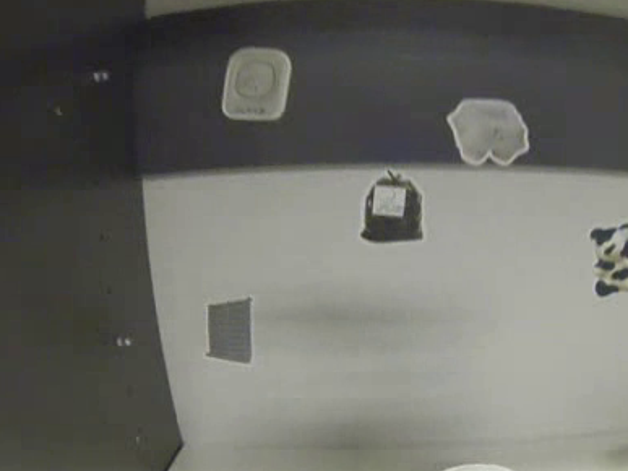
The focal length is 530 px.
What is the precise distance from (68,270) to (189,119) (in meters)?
0.114

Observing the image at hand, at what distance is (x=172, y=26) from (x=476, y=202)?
0.204m

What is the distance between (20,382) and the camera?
0.169m

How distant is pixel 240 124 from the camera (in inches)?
10.81

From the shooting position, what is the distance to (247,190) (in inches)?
11.18

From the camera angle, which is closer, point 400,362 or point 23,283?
point 23,283

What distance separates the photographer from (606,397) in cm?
29.3

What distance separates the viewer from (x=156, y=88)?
0.275 meters

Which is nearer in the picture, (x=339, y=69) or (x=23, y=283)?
(x=23, y=283)

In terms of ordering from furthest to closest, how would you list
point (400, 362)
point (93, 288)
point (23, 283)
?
1. point (400, 362)
2. point (93, 288)
3. point (23, 283)

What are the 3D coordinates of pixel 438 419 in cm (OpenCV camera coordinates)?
(8.0, 13.4, 30.7)

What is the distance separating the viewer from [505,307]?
0.935ft

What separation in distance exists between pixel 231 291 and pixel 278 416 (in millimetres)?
100

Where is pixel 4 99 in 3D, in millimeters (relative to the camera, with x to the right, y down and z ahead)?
(-118, -63, 166)

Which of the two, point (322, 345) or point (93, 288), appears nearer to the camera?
point (93, 288)

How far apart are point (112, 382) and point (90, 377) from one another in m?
0.024

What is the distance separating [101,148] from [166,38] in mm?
81

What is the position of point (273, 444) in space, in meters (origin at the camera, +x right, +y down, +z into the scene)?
(-0.031, 0.157, 0.321)

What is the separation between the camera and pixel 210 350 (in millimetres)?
309

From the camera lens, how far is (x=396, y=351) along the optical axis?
0.978 feet

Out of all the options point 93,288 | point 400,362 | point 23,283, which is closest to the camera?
point 23,283

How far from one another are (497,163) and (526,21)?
9.3cm

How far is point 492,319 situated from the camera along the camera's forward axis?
287 mm
